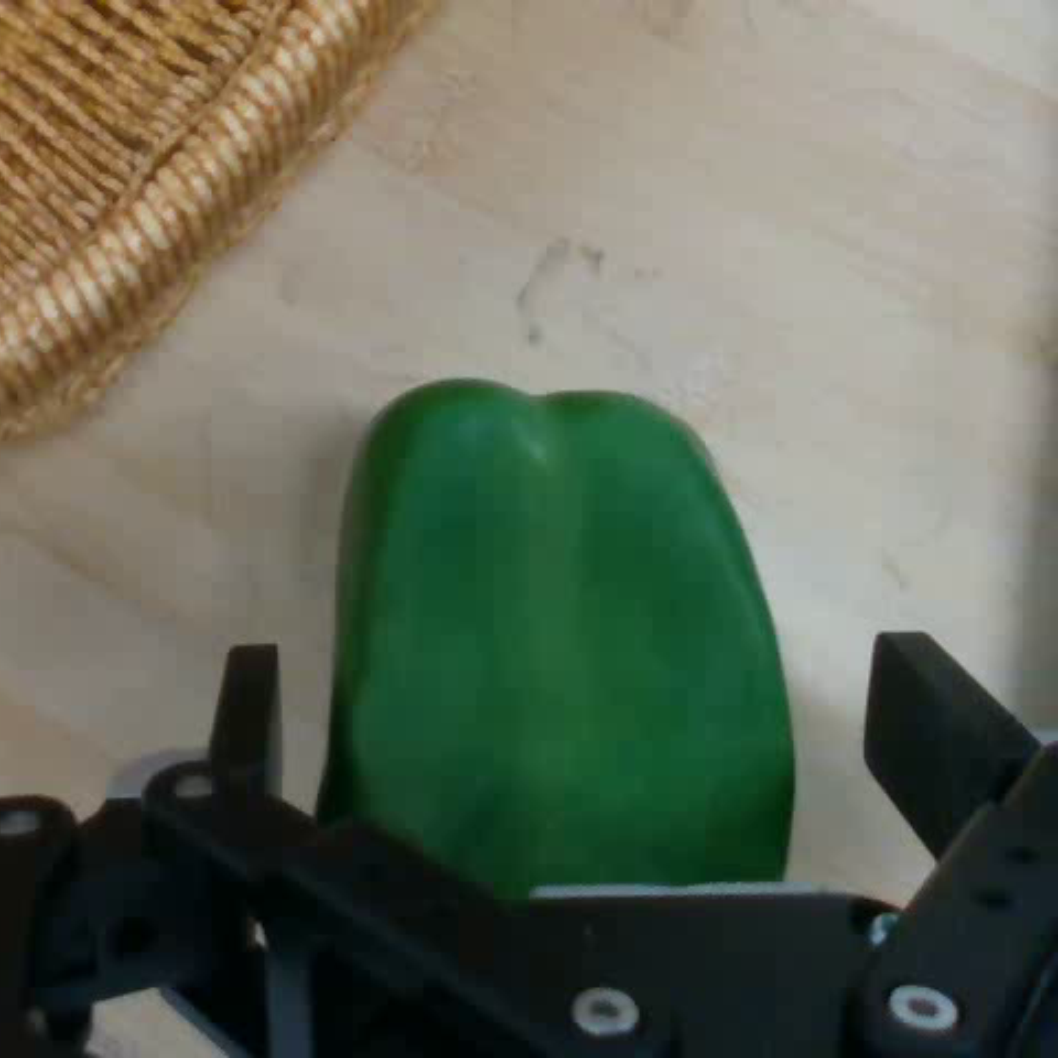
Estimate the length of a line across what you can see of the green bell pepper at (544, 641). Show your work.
True size ≈ 5.8 cm
Edge pixels: (339, 626), (781, 660)
Size in pixels = √((781 − 339)² + (660 − 626)²) = 443 px
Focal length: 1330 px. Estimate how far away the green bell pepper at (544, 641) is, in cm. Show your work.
Distance = focal length × true size / size in pixels = 1330 × 5.8 / 443 = 17.4 cm
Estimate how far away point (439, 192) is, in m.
0.25
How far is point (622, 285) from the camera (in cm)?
24.2
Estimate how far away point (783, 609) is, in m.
0.23
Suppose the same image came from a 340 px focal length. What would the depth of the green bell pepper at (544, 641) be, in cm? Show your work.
Distance = focal length × true size / size in pixels = 340 × 5.8 / 443 = 4.5 cm
